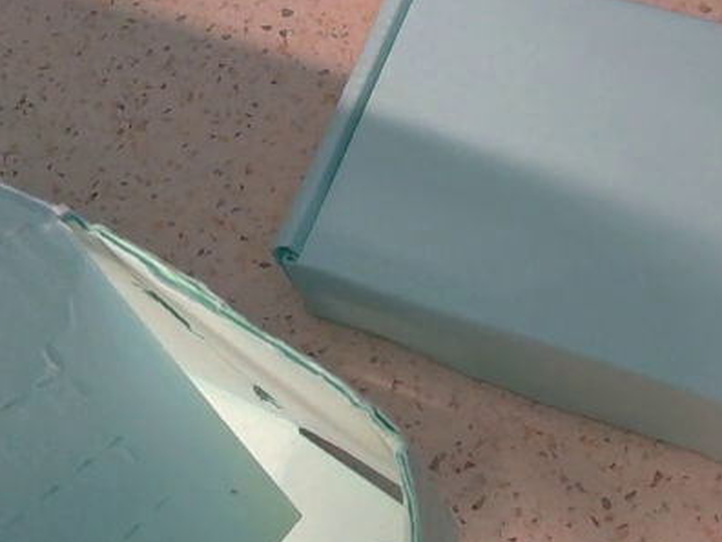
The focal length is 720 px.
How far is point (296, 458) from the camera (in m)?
0.19
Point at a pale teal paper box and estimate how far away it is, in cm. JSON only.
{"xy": [657, 221], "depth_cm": 17.4}
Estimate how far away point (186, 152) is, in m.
0.24
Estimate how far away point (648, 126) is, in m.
0.18
